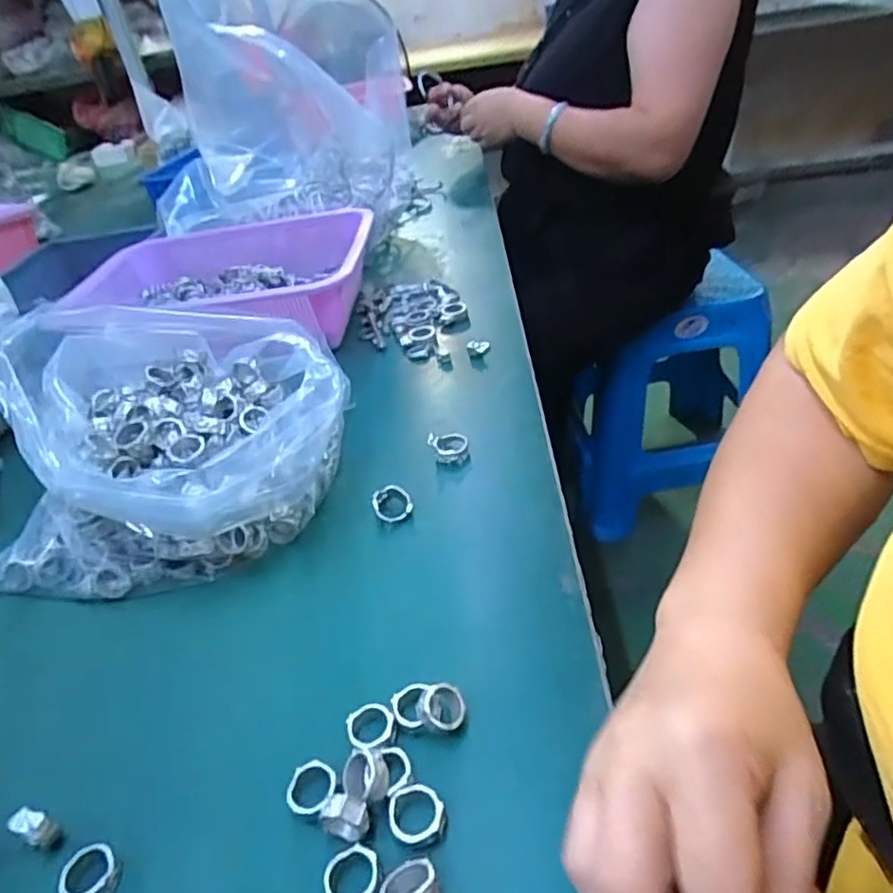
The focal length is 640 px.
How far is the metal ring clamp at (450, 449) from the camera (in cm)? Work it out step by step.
Endpoints: (427, 444), (468, 444)
Actual span ≈ 3.0 cm
Span in the image = 468 - 427 = 41 px
Depth = focal length · actual span / span in the image = 640 · 3.0 / 41 = 46.8 cm
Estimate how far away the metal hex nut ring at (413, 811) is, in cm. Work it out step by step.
Endpoints: (417, 783), (417, 848)
Actual span ≈ 2.6 cm
Span in the image = 848 - 783 = 65 px
Depth = focal length · actual span / span in the image = 640 · 2.6 / 65 = 25.6 cm
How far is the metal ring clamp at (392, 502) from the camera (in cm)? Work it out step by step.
Endpoints: (371, 504), (413, 504)
Actual span ≈ 2.8 cm
Span in the image = 413 - 371 = 42 px
Depth = focal length · actual span / span in the image = 640 · 2.8 / 42 = 42.7 cm
